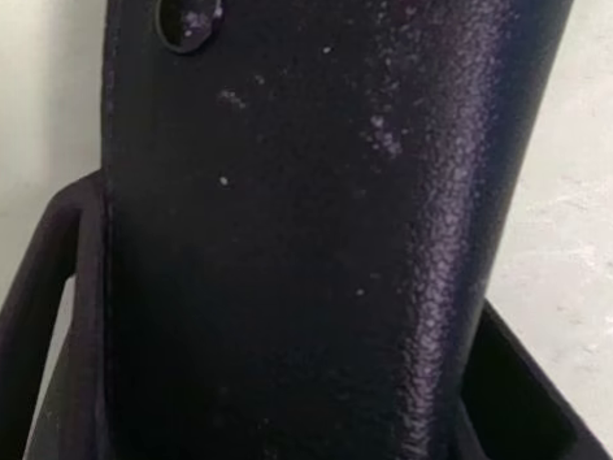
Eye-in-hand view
Is the black block @ (330, 90) nearer than 20 centimeters to the camera or not?
Answer: Yep
Along the viewing direction, how far away is the spot at (526, 31)?
Answer: 7.3 centimeters
i need the depth for the spot at (526, 92)
Answer: 7.5 centimeters
